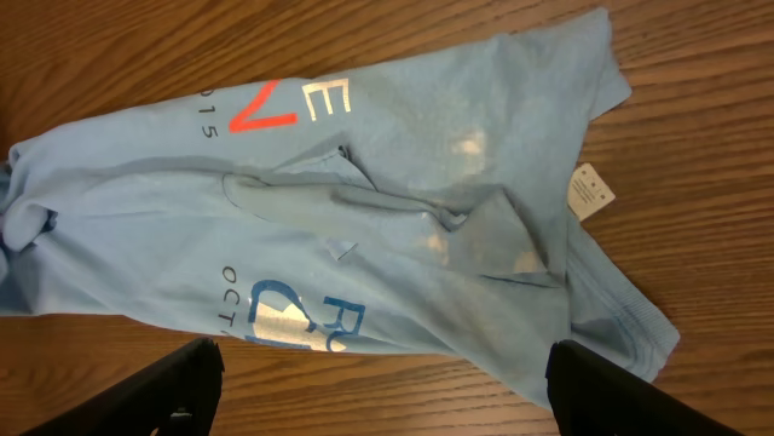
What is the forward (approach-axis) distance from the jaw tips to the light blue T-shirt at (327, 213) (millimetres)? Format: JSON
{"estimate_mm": 154}
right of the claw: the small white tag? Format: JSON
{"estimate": true}
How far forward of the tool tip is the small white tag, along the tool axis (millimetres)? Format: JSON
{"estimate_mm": 142}
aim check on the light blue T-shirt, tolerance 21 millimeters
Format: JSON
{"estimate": false}
